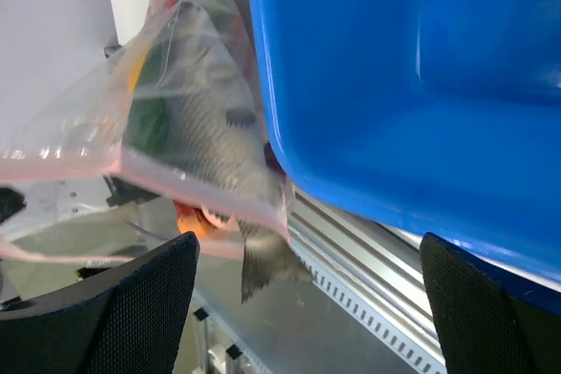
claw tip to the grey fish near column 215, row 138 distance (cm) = 16.6
